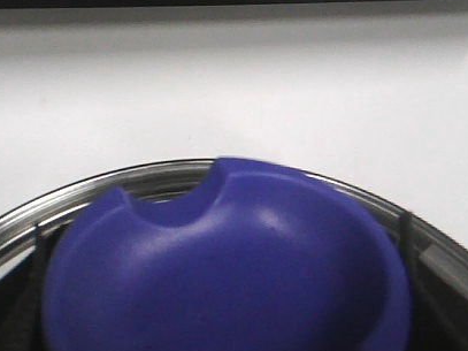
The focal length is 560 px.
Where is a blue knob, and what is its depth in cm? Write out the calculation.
Location: (254, 289)
Endpoints: (45, 281), (406, 281)
Apparent span = 406 − 45 = 361 px
Physical span ≈ 5.3 cm
Distance = focal length × physical span ÷ apparent span = 560 × 5.3 ÷ 361 = 8.2 cm
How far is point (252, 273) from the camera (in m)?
0.091
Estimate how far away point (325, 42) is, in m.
0.445
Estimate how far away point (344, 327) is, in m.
0.085
